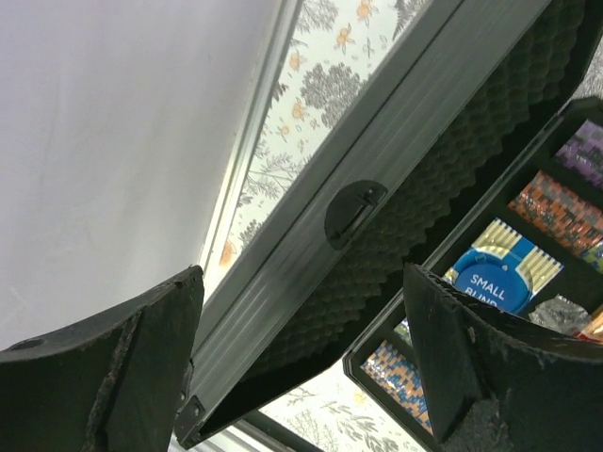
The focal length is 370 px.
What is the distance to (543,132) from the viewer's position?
30.7cm

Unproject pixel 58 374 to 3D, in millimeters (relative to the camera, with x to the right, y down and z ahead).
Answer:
(-42, 25, 62)

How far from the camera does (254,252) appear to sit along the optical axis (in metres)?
0.18

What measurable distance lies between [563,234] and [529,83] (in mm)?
128

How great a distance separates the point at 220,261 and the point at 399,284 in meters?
0.24

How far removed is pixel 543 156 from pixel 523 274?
0.330 feet

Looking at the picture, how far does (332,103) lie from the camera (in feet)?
1.39

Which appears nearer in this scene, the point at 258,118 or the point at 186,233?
the point at 258,118

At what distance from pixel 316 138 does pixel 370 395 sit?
284mm

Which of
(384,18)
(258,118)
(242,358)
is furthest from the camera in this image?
(258,118)

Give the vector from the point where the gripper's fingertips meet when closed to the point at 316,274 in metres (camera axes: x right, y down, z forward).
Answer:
(0.006, 0.002, 0.017)

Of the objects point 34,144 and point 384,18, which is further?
point 384,18

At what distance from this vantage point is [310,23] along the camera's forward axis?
43.1 cm

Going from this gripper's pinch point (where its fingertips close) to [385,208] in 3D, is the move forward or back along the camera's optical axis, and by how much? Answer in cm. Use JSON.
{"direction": "forward", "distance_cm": 8.2}

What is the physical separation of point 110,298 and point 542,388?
0.45 meters

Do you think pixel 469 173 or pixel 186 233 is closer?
pixel 469 173

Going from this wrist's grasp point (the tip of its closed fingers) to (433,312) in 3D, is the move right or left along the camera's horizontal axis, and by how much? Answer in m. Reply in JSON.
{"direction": "right", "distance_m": 0.041}

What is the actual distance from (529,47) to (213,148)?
377 mm

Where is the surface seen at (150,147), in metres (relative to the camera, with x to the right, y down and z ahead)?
(-0.168, -0.085, 0.392)

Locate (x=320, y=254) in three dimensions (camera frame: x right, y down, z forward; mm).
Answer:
(6, 12, 165)

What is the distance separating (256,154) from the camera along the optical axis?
462mm

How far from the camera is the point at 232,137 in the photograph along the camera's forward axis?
0.48 metres

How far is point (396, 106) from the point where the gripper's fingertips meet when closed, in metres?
0.08

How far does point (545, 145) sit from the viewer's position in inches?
12.11

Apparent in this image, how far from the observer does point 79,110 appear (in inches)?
12.22

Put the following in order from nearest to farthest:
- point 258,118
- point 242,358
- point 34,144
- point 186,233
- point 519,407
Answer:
point 519,407, point 242,358, point 34,144, point 258,118, point 186,233

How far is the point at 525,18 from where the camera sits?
0.434ft
